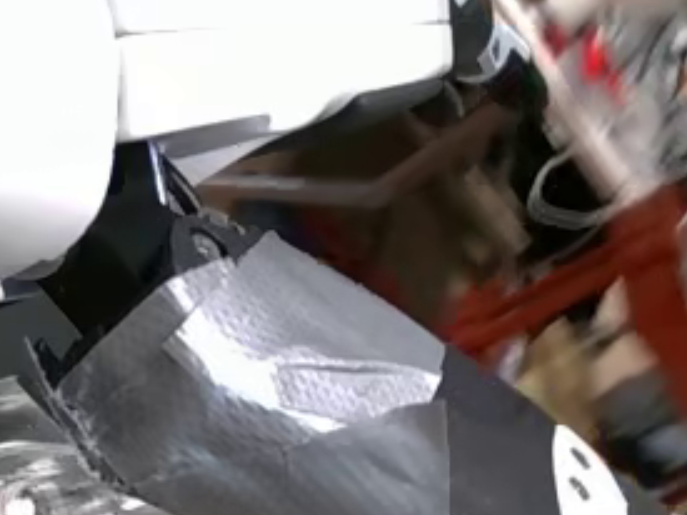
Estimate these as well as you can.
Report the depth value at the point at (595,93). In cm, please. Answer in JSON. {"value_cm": 148}
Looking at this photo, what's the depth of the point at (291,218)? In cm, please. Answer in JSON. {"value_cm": 227}
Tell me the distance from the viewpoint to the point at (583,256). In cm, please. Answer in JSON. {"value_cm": 132}
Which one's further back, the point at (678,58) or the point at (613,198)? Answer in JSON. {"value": "point at (678,58)"}
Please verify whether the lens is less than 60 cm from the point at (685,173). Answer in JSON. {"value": false}
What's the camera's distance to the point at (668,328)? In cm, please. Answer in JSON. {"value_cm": 118}
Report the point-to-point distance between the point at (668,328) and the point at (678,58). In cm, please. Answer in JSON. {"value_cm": 70}
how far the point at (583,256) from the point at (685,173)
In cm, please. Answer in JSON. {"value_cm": 28}
